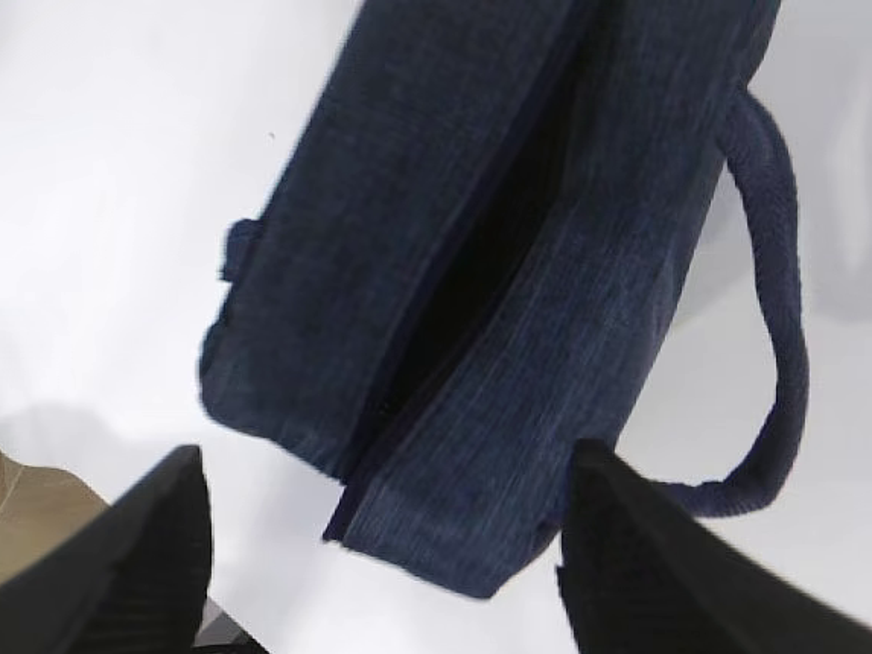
(1) If the gripper moves 20cm in the direction it points, is it still short of the lunch bag at (x=507, y=242), or not?
a. Yes
b. No
Solution: b
(2) Need to know: does aligning with the lunch bag at (x=507, y=242) require a leftward move of the jaws?
a. Yes
b. No
Solution: b
(3) Using the camera on my hand, how far up or down is the lunch bag at (x=507, y=242) from where I point?
Solution: Up 1.4cm
